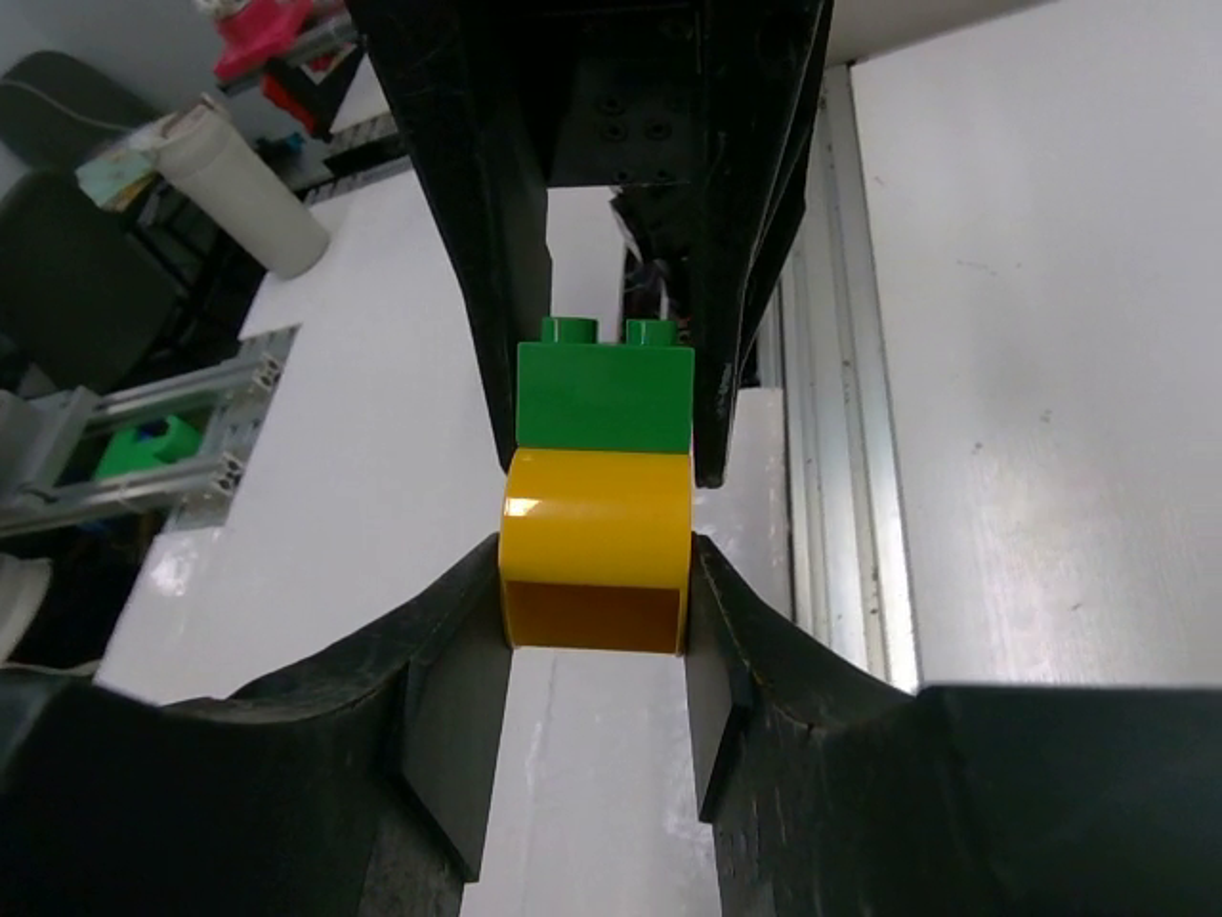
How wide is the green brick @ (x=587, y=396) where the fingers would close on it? 0.019 m
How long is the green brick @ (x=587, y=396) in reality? 0.031 m
